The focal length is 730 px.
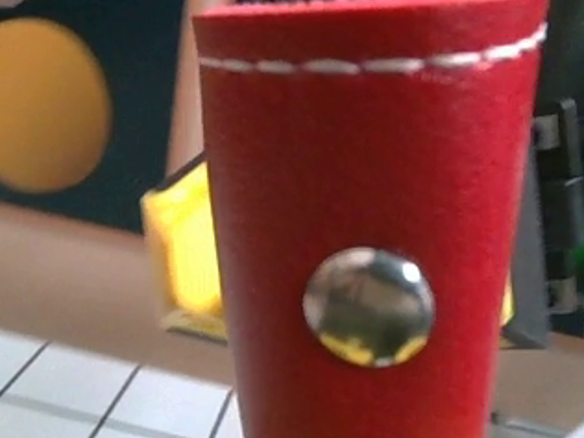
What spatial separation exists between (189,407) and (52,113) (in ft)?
1.08

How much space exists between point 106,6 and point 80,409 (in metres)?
0.38

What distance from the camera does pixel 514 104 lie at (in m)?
0.05

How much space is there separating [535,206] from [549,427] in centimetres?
68.3

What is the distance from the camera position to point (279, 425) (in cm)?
5.4

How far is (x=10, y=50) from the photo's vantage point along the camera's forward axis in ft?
2.48

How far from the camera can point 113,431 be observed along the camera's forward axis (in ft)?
2.23

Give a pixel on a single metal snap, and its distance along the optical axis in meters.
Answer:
(370, 305), 0.047 meters

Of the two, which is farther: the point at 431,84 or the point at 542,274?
the point at 542,274

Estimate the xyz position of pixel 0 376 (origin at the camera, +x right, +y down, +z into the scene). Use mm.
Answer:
(-278, 151, 724)

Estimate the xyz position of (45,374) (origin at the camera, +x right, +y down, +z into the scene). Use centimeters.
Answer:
(-24.0, 15.2, 73.7)

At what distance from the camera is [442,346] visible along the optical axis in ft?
0.16

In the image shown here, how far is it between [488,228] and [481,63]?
1.1cm

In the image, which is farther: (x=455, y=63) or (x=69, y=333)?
(x=69, y=333)

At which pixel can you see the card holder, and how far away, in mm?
(370, 224), 46 mm

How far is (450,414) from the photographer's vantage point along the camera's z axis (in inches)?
2.03

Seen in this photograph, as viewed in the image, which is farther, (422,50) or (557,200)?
(557,200)

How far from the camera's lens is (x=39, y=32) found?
2.433ft

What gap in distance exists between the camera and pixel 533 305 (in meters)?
0.16
